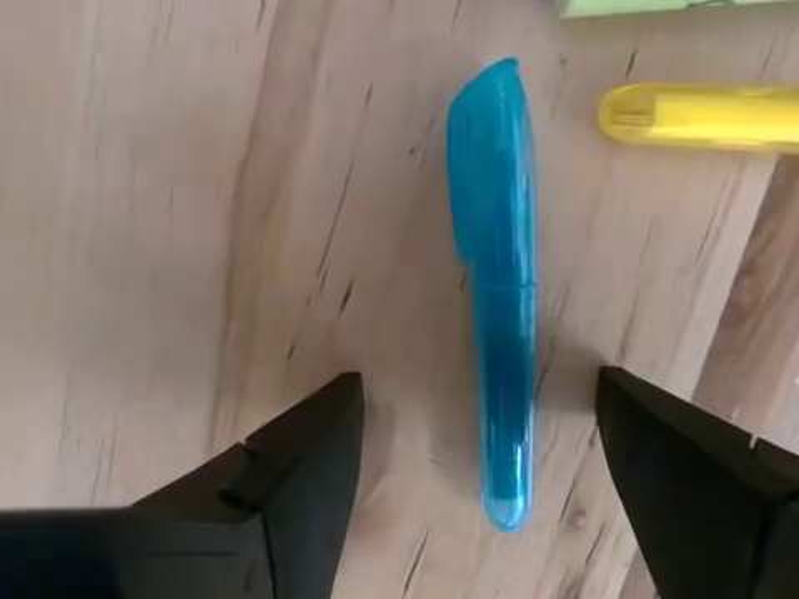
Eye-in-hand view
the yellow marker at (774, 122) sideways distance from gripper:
4.3 cm to the right.
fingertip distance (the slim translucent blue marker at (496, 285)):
2.8 cm.
